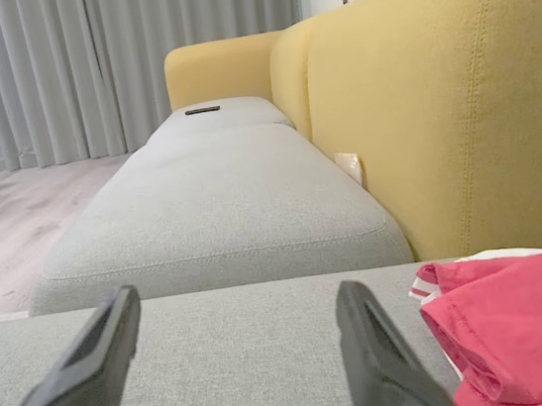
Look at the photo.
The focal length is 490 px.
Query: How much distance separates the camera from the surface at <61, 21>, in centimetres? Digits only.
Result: 356.8
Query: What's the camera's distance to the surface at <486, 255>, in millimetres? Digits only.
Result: 355
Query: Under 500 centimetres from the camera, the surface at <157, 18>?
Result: yes
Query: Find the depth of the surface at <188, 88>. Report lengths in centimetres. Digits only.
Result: 295.1
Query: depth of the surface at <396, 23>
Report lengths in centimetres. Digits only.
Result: 77.6
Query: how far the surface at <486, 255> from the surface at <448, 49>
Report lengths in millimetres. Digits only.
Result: 340
